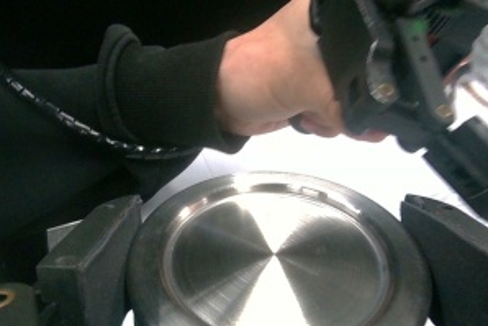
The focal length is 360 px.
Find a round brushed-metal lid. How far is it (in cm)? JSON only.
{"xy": [279, 282], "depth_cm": 7.6}
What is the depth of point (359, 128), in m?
0.130
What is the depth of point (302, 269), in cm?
7.9
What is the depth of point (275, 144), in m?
0.400
